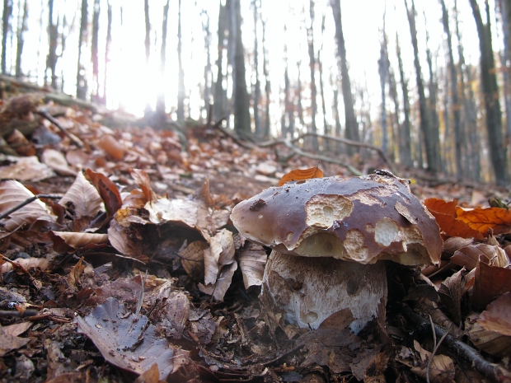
true length of the white mushroom stem (m): 0.076
direct distance the white mushroom stem seen at (324, 290)–the fallen leaf seen at (128, 339) (m): 0.116
the fallen leaf seen at (128, 339) depth estimate (m): 0.208
